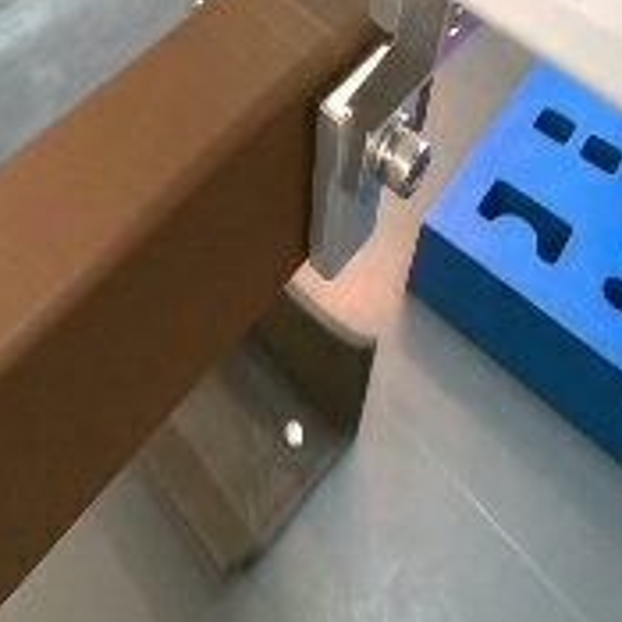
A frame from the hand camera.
**Question:** How far away does the point at (x=97, y=542) sit from the point where this was shot?
[A] 28.9 centimeters [B] 14.6 centimeters
**Answer:** [A]

**Question:** Let me know whether the point at (x=279, y=549) is farther from the camera than 20 centimeters.
[A] Yes [B] No
**Answer:** [A]

**Question:** From the viewpoint of this shot, is the point at (x=438, y=392) under 60 centimeters away?
[A] No [B] Yes
**Answer:** [B]

**Question:** Is it the point at (x=620, y=136) or the point at (x=136, y=463) that's farther from the camera?
[A] the point at (x=136, y=463) [B] the point at (x=620, y=136)
**Answer:** [B]

**Question:** Can you tell me whether the point at (x=296, y=563) or the point at (x=542, y=79) is closer to the camera?
[A] the point at (x=296, y=563) [B] the point at (x=542, y=79)
**Answer:** [A]

**Question:** Measure the point at (x=438, y=392) to the point at (x=296, y=563), straight line.
[A] 6.9 centimeters [B] 11.8 centimeters
**Answer:** [B]

